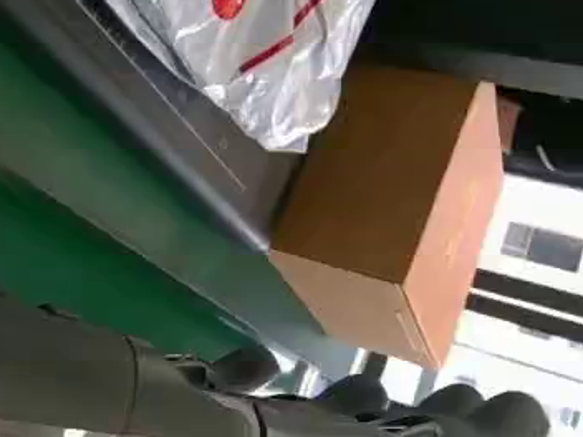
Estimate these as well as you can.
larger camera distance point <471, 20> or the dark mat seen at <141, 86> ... point <471, 20>
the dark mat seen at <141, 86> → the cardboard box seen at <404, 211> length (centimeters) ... 24
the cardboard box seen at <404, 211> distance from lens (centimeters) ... 51
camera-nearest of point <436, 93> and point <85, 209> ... point <85, 209>
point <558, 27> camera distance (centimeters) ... 45
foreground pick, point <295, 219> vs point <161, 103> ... point <161, 103>
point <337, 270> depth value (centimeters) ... 52
